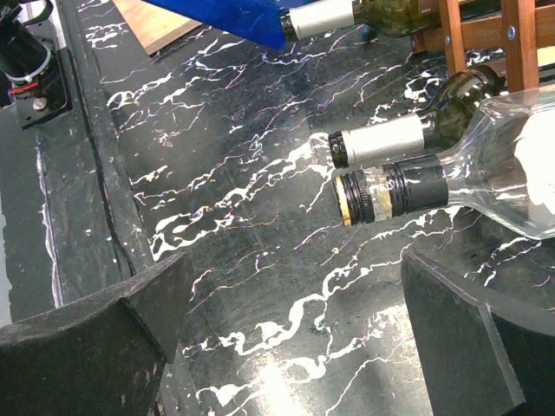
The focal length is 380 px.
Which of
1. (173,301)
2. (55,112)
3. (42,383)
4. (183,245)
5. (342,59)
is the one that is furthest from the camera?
(55,112)

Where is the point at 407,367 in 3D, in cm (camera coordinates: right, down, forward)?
(10.3, 12.7, 28.9)

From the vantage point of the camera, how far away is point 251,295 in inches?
13.56

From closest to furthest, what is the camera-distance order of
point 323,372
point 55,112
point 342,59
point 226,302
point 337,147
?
point 337,147 < point 323,372 < point 226,302 < point 342,59 < point 55,112

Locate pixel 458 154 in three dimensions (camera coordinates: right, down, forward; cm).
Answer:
(9.1, -2.7, 18.3)

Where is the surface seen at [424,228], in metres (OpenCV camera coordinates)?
(0.133, 0.018, 0.330)

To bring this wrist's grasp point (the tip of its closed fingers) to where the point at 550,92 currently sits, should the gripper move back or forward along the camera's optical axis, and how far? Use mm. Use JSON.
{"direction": "forward", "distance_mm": 26}

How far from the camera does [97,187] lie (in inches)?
17.43

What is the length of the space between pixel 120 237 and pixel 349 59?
322 millimetres

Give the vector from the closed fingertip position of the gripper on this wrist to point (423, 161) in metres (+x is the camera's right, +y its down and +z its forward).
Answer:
(0.066, -0.044, 0.038)

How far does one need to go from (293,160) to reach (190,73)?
0.195 m

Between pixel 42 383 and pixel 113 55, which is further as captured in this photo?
pixel 113 55

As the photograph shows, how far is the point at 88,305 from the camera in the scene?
0.093 m

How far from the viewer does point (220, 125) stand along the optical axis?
43.5 centimetres

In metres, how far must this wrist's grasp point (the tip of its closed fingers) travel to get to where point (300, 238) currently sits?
0.207

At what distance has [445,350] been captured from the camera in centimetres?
10.3

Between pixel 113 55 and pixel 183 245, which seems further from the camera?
pixel 113 55

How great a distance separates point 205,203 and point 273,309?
0.134 metres

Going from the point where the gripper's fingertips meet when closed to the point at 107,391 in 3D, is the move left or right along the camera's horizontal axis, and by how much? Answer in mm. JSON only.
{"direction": "left", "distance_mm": 45}

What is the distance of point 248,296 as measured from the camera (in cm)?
34.5

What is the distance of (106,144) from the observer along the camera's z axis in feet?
1.531

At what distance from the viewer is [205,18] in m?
0.374

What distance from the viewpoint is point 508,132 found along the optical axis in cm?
16.7

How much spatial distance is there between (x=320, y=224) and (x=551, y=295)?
200 millimetres

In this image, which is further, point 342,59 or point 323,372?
point 342,59

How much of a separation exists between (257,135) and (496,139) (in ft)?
0.918

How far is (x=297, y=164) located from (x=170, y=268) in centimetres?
27.6
